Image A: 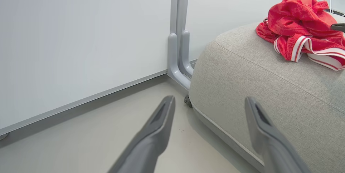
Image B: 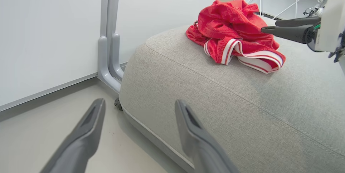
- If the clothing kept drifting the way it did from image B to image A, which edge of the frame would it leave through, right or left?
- Right
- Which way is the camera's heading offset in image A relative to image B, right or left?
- Left
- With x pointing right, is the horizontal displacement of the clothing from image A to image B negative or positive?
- Negative
